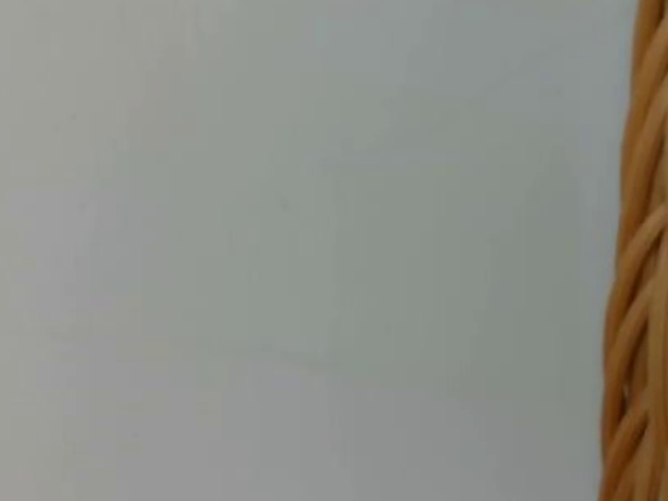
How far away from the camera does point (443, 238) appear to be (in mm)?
238

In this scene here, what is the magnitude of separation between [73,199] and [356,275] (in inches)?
2.53

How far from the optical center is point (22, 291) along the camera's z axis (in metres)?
0.204

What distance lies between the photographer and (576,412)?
0.838ft

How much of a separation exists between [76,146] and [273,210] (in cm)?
4.3

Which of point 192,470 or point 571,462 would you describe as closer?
point 192,470

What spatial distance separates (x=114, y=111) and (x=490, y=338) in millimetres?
102

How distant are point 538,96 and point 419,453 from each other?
9.0 cm

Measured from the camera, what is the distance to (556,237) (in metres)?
0.250

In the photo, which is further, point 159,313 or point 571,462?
point 571,462

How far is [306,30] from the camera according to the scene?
22.3 cm

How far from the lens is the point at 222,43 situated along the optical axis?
0.709ft

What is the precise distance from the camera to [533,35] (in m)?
0.244

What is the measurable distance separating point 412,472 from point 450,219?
61 millimetres

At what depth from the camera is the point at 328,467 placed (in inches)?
9.06

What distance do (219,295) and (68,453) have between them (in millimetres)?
45

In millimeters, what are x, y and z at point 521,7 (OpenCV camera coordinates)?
(44, -57, 243)

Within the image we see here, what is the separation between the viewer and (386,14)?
0.753ft

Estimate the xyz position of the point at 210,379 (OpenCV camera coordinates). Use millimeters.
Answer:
(-27, 28, 219)

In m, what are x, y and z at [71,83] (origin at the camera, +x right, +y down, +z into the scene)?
(-0.052, -0.033, 0.205)

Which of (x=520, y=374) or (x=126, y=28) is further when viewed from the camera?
(x=520, y=374)
